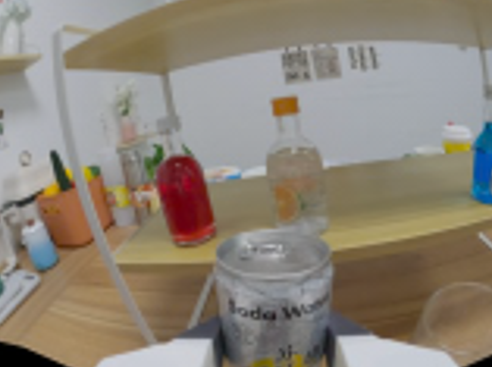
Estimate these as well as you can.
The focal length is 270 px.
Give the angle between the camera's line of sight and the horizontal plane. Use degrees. 18
